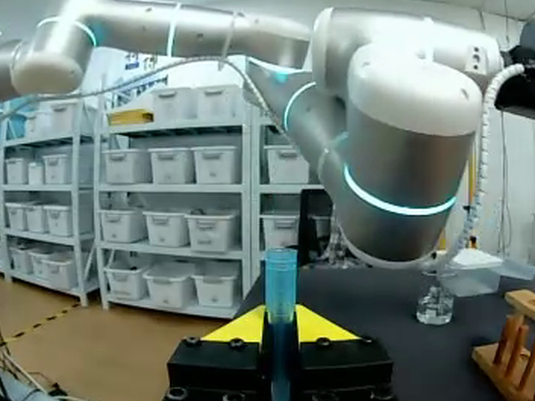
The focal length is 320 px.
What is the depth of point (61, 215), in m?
2.103
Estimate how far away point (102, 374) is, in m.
1.256
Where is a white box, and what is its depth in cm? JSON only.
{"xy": [217, 164], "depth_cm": 196.4}
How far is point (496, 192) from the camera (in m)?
2.224
